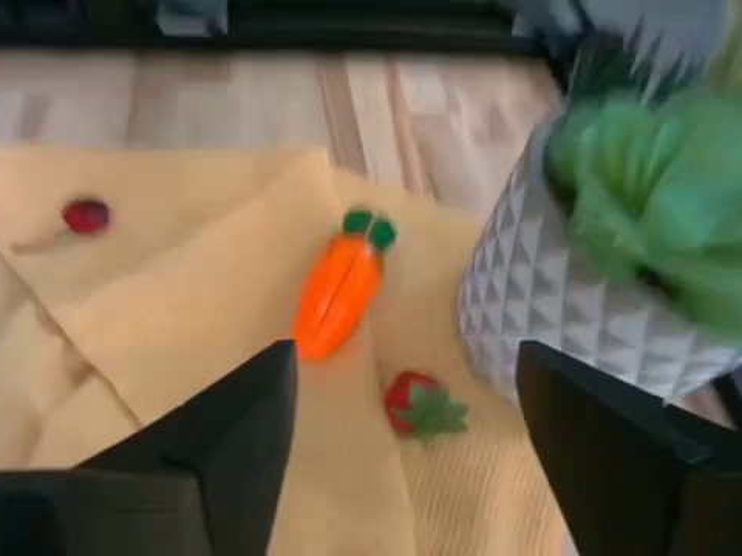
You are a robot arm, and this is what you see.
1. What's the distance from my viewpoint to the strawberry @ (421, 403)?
Around 246 millimetres
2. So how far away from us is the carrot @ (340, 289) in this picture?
Around 262 millimetres
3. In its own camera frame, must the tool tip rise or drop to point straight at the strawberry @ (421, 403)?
Down
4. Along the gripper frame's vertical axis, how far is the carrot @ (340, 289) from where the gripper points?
Down by 42 millimetres
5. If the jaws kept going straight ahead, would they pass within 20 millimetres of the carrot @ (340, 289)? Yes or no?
No
